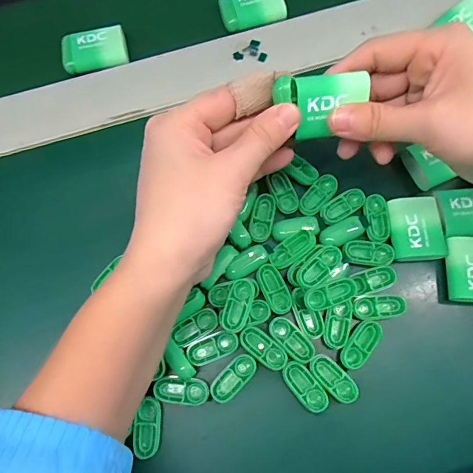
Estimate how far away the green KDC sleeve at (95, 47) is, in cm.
32.4
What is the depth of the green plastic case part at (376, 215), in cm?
28.2
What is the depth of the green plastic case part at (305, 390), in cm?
26.1
